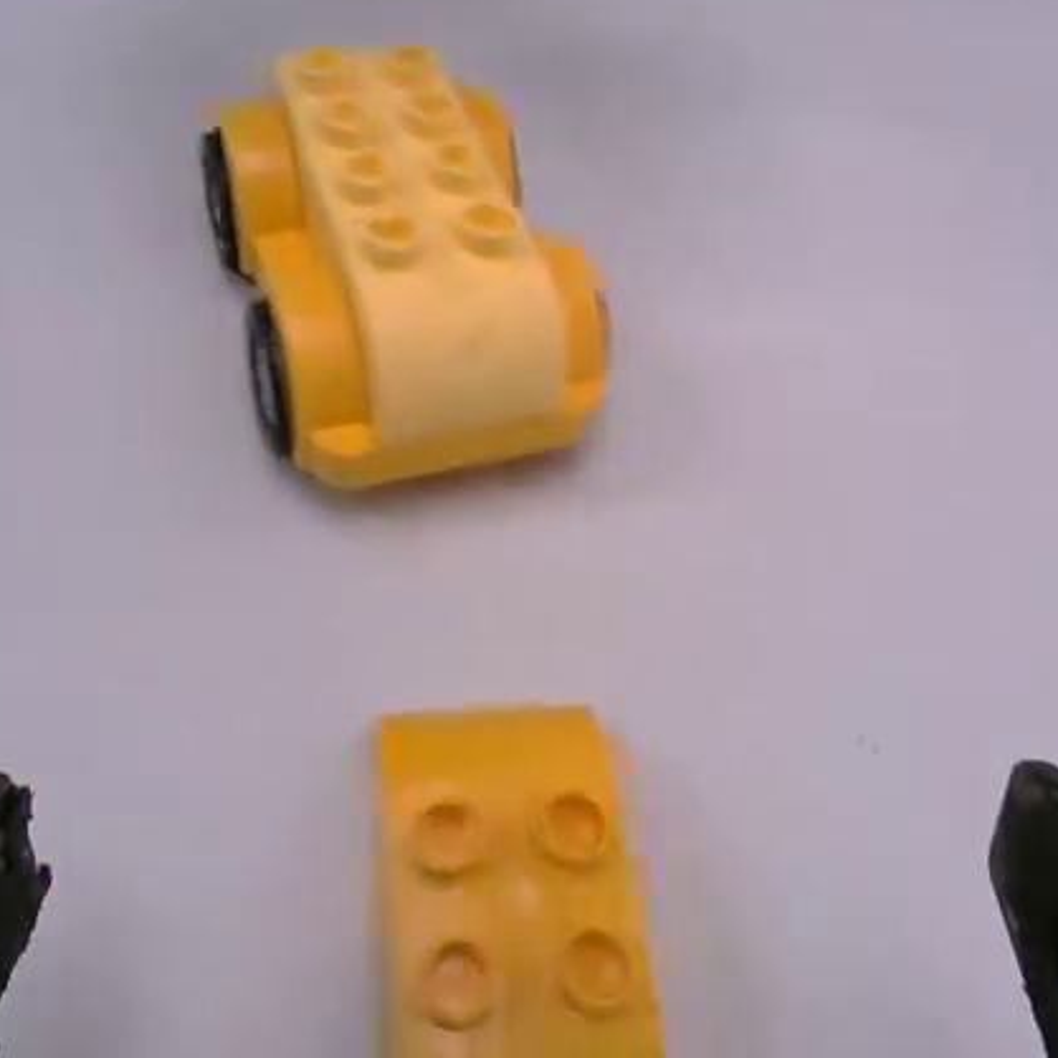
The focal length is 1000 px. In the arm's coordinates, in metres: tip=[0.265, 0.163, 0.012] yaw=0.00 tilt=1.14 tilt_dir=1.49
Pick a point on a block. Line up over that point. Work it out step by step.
Block: at (517, 914)
Spot straight below the gripper: (466, 918)
Error right in the image ≈ 0.006 m
Error up in the image ≈ 0.001 m
Image right, in the arm's axes = (cos(yaw), sin(yaw)) = (cos(0.00), sin(0.00)) = (1.000, 0.000)
Image up, in the arm's axes = (-sin(yaw), cos(yaw)) = (0.000, 1.000)
Move = error right × image right + error up × image up = 0.006 × (1.000, 0.000) + 0.001 × (0.000, 1.000) = (0.006, 0.001) m
Target = tip + move = (0.265, 0.163) + (0.006, 0.001) = (0.271, 0.164) m
Distance to move = √(0.006² + 0.001²) = 0.006 m
Lined up to begin with (within 0.02 m)? 0.006 < 0.02, so yes
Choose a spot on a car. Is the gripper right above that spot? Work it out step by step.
Car: at (436, 325)
Spot straight below the gripper: (466, 918)
Error right in the image ≈ -0.010 m
Error up in the image ≈ 0.086 m
Image right, in the arm's axes = (cos(yaw), sin(yaw)) = (cos(0.00), sin(0.00)) = (1.000, 0.000)
Image up, in the arm's axes = (-sin(yaw), cos(yaw)) = (0.000, 1.000)
Move = error right × image right + error up × image up = -0.010 × (1.000, 0.000) + 0.086 × (0.000, 1.000) = (-0.010, 0.086) m
Target = tip + move = (0.265, 0.163) + (-0.010, 0.086) = (0.255, 0.249) m
Distance to move = √((-0.010)² + 0.086²) = 0.087 m
Lined up (within 0.02 m)? 0.087 ≥ 0.02, so no
